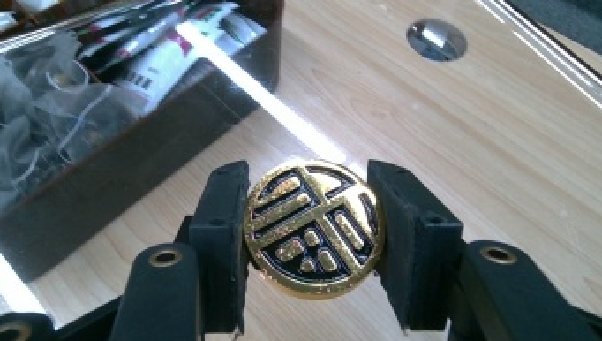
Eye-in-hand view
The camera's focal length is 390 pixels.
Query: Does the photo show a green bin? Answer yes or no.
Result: no
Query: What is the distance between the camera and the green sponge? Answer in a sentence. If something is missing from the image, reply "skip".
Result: skip
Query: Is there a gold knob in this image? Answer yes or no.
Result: yes
